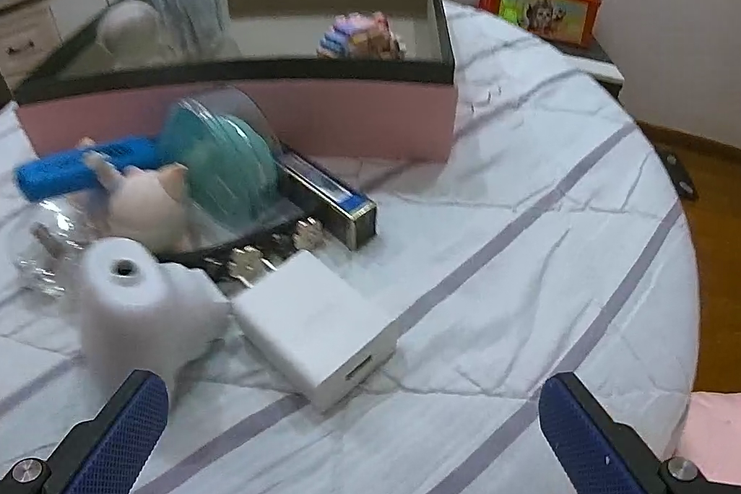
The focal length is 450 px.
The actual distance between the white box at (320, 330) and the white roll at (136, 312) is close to 6.1 centimetres.
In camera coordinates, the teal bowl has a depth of 18.8 centimetres.
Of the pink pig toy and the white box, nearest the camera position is the white box.
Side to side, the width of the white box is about 5.3 centimetres.
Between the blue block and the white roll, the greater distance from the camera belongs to the blue block.
